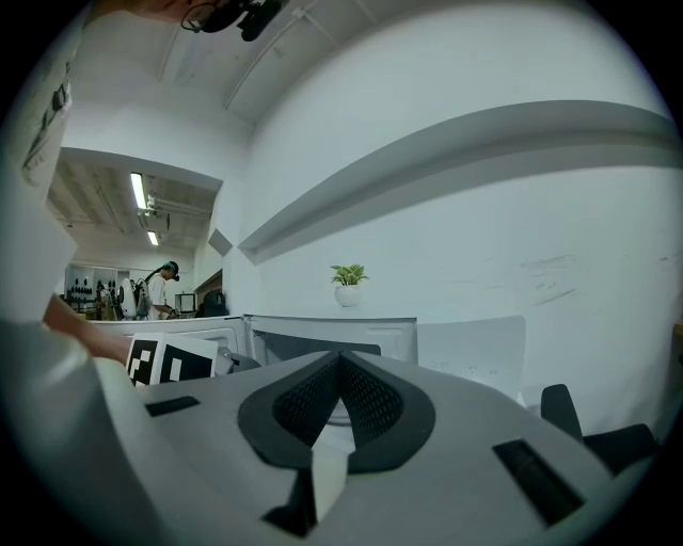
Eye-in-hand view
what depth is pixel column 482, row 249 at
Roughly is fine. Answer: 39 cm
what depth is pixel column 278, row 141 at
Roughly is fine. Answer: 93 cm
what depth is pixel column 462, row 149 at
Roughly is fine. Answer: 40 cm
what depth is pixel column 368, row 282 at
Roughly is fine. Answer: 62 cm
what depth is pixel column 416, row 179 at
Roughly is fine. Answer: 51 cm
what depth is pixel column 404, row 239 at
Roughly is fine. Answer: 54 cm
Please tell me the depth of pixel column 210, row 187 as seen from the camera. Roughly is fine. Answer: 127 cm
